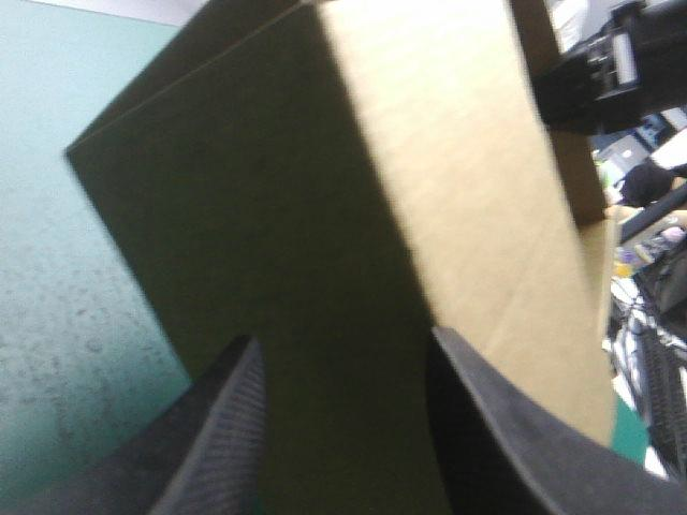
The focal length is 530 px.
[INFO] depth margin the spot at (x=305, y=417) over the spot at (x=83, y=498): 9 centimetres
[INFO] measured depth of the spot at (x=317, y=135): 11 centimetres
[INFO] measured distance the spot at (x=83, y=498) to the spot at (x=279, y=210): 8 centimetres
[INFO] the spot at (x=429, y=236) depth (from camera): 12 centimetres
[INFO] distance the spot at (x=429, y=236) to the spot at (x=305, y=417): 7 centimetres
